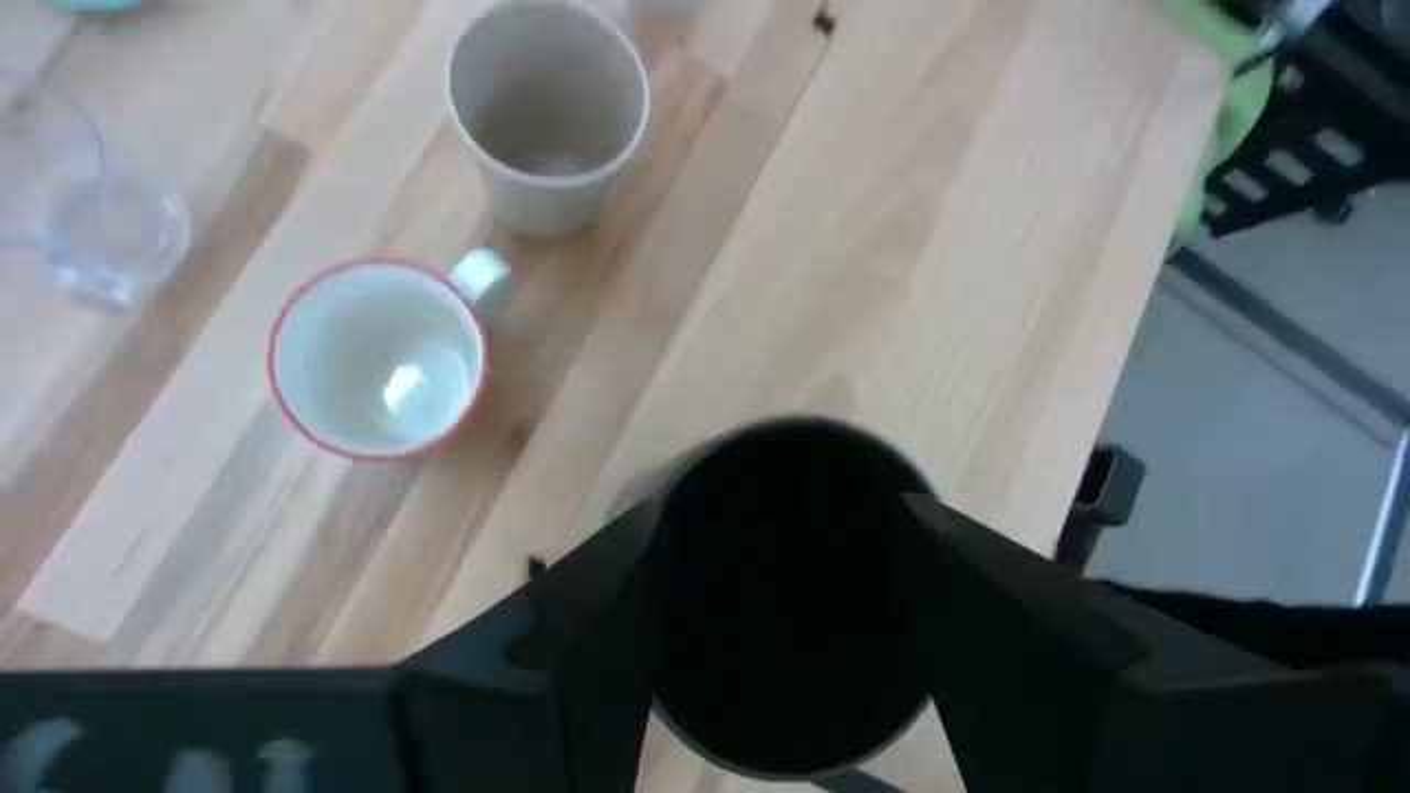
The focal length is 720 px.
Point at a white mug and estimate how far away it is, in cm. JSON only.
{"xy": [380, 351], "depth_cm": 29.9}
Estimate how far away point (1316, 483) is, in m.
1.64
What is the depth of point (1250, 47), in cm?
36.6
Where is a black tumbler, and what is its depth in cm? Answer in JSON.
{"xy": [789, 692], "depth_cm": 15.6}
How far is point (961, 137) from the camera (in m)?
0.33
